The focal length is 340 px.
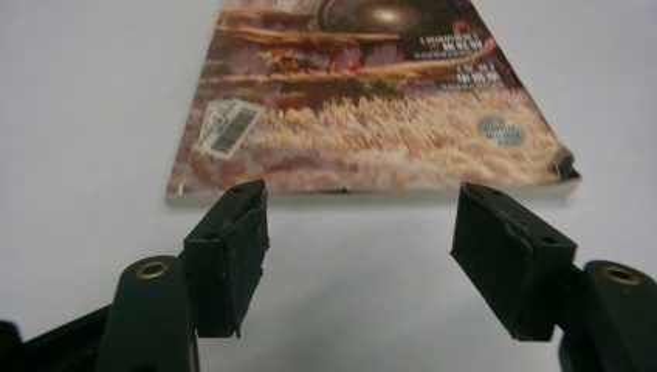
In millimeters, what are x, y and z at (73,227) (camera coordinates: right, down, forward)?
(-108, 17, 141)

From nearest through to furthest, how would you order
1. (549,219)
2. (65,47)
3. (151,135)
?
(549,219), (151,135), (65,47)

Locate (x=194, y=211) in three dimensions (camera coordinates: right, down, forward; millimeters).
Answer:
(-59, 11, 148)

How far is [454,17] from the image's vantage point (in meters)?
0.246

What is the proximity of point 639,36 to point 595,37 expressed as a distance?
36mm

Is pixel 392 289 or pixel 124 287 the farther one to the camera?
pixel 392 289

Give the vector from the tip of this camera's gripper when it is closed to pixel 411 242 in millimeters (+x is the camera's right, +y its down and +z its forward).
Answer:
(26, 16, 30)

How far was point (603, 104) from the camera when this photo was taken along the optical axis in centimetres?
20.8

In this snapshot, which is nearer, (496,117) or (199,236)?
(199,236)

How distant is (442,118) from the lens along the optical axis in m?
0.182

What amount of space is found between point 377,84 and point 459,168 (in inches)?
2.79

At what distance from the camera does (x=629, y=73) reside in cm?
23.0

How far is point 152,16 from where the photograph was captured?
24.6 centimetres

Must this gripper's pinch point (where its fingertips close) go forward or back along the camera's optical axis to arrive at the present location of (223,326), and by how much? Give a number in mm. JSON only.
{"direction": "back", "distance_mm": 42}

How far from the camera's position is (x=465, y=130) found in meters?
0.177

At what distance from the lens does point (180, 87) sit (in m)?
0.199

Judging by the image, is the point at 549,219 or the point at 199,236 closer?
the point at 199,236

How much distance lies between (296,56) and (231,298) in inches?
6.86

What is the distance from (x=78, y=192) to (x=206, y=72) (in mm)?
95

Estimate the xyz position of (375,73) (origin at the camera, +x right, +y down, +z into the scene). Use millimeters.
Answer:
(28, -68, 203)

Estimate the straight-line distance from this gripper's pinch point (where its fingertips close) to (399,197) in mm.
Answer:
50

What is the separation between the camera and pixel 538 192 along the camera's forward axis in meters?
0.160

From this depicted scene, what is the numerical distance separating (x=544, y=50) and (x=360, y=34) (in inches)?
5.37

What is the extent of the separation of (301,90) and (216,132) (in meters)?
0.054

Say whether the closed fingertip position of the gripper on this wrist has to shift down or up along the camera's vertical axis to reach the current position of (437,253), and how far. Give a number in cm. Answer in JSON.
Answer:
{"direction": "down", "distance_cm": 2.1}

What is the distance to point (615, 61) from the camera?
0.784 ft

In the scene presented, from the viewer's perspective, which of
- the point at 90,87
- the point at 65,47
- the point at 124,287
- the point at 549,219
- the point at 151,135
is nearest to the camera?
the point at 124,287
